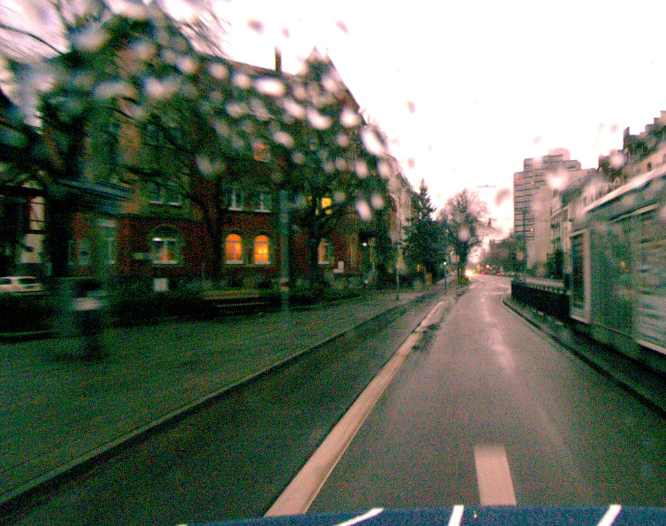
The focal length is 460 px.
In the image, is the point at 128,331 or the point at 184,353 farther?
the point at 128,331

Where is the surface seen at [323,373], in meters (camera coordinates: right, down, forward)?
(-0.07, 1.88, 8.14)

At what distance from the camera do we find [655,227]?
493cm

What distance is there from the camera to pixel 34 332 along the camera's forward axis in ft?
39.5

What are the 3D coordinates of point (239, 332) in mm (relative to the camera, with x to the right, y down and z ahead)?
(-2225, 1811, 13093)

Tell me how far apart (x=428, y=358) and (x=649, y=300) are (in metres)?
4.37

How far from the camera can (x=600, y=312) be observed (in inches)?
288

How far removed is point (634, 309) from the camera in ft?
19.0

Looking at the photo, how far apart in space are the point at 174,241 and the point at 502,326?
90.5 feet

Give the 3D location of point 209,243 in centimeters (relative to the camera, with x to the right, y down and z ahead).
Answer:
(-810, -136, 3674)

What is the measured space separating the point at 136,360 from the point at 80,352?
813 mm

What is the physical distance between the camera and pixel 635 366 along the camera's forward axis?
5662mm

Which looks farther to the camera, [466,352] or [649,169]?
[649,169]

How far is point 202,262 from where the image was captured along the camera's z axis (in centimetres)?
3631

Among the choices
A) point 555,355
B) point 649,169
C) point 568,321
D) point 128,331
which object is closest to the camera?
point 555,355

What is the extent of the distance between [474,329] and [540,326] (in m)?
1.86

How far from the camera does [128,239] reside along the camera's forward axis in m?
34.1

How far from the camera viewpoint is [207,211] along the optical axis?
33.1m

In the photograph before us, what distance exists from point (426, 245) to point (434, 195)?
22.2ft

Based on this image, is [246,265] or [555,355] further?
[246,265]

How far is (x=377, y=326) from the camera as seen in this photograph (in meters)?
15.0

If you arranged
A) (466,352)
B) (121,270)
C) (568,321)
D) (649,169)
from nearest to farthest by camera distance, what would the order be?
(466,352) → (568,321) → (121,270) → (649,169)

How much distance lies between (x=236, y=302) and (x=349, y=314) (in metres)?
3.81
